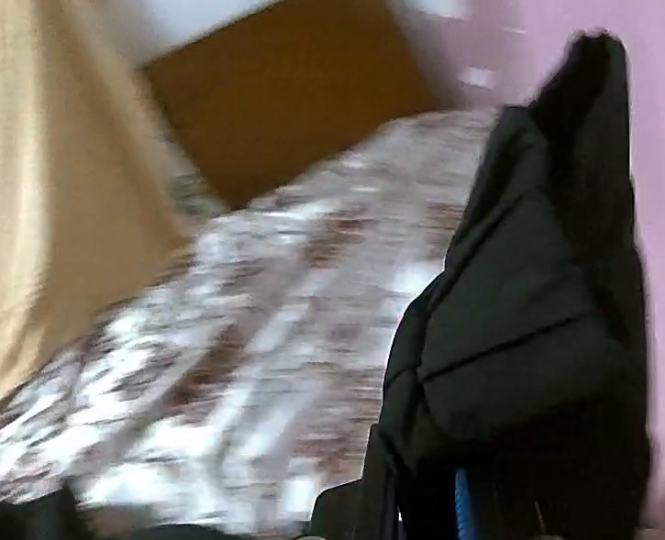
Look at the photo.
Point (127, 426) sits 0.67 meters from the camera.
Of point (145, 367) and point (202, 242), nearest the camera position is point (145, 367).
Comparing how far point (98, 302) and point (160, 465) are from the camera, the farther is point (98, 302).
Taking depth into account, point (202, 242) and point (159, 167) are 0.26 meters apart.
